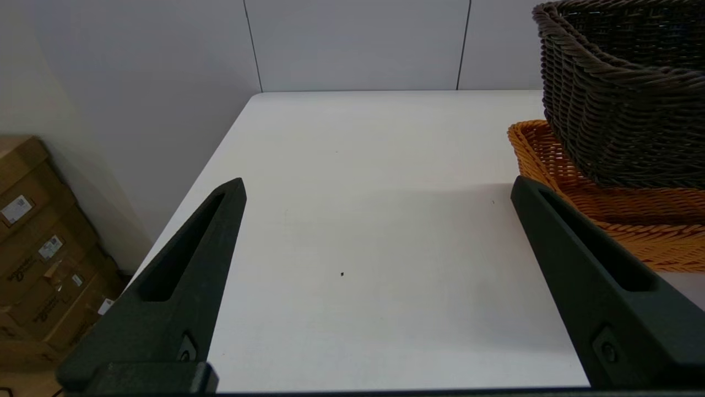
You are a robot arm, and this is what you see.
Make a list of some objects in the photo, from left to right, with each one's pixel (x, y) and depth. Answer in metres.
- brown cardboard box: [19, 155]; 0.822 m
- brown cardboard box: [22, 263]; 0.852 m
- brown cardboard box: [22, 200]; 0.839 m
- brown cardboard box: [40, 359]; 0.961 m
- brown cardboard box: [47, 216]; 0.909 m
- brown cardboard box: [49, 298]; 0.934 m
- brown cardboard box: [97, 298]; 1.106 m
- dark brown wicker basket: [624, 80]; 0.248 m
- orange wicker basket: [664, 228]; 0.281 m

